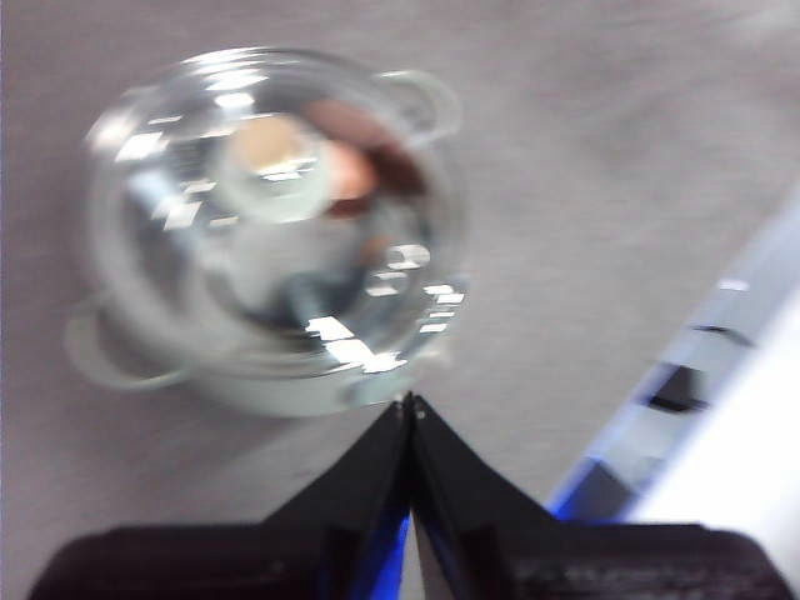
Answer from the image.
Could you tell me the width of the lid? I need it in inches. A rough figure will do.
about 9 in
